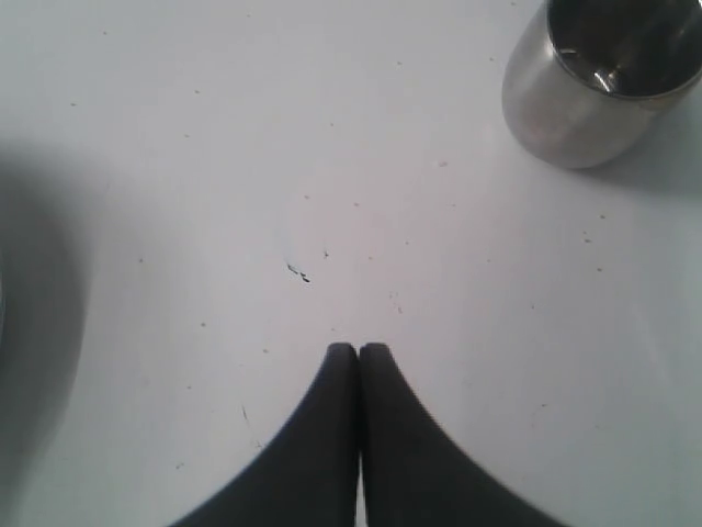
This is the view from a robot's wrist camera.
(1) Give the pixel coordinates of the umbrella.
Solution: The camera can't see the umbrella from here.
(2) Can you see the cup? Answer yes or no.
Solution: Yes
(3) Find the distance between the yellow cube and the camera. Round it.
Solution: I can't find the yellow cube in this picture.
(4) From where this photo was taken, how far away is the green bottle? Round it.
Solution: I can't answer that: there isn't a green bottle in the photo.
